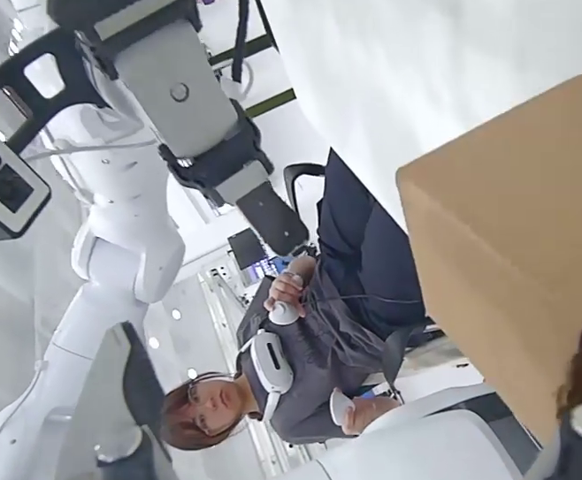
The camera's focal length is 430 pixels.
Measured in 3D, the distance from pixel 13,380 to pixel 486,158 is 5.864 metres.
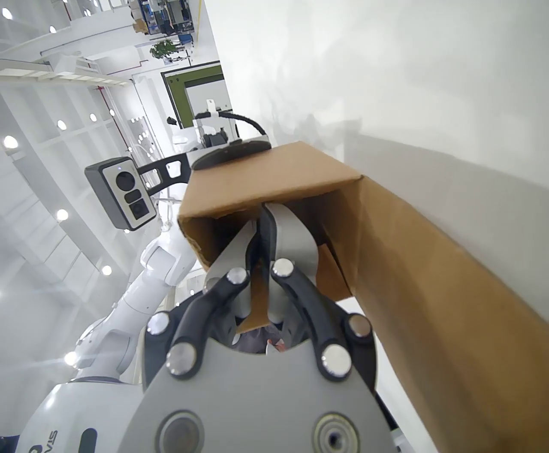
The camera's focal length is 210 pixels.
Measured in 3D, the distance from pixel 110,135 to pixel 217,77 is 6.980 metres.
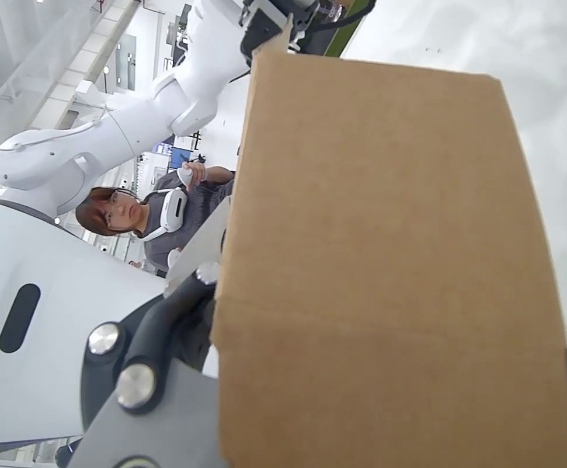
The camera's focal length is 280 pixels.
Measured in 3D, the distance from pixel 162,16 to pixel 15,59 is 3.128 metres.
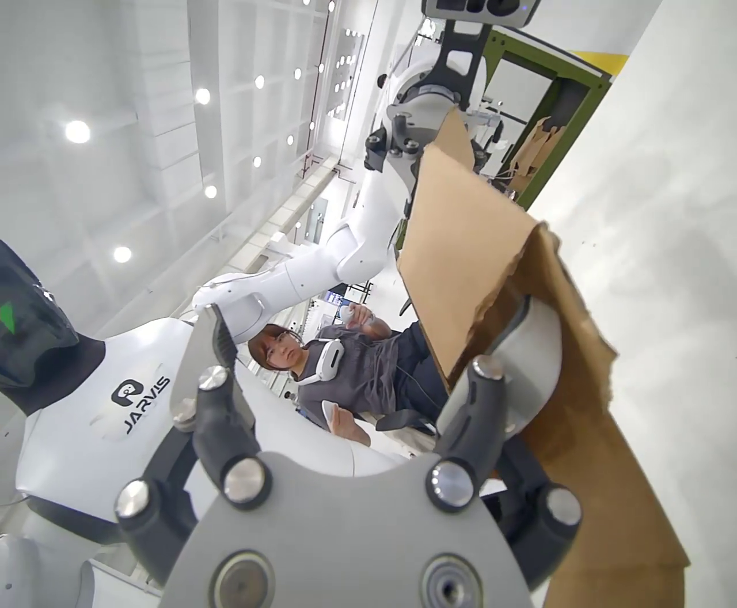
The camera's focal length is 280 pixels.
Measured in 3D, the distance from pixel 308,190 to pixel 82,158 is 4.488 metres.
